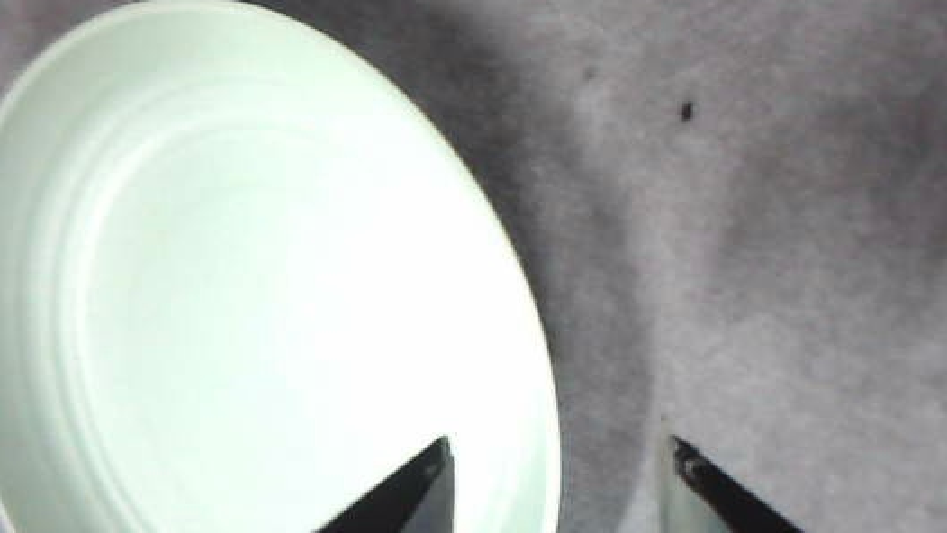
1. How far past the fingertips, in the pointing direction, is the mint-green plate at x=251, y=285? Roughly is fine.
0.10 m
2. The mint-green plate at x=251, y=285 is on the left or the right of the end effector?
left
